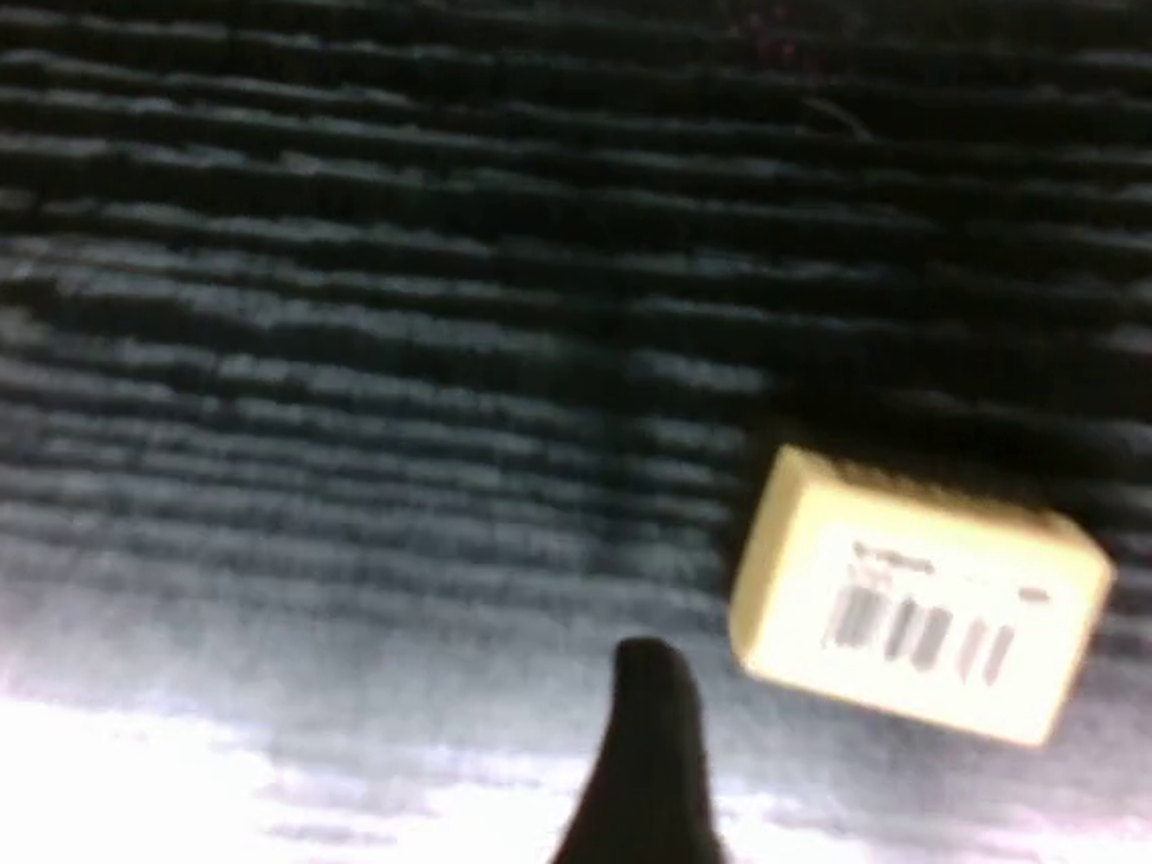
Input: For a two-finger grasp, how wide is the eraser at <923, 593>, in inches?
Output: 1.0 in
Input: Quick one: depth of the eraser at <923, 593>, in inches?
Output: 5.2 in
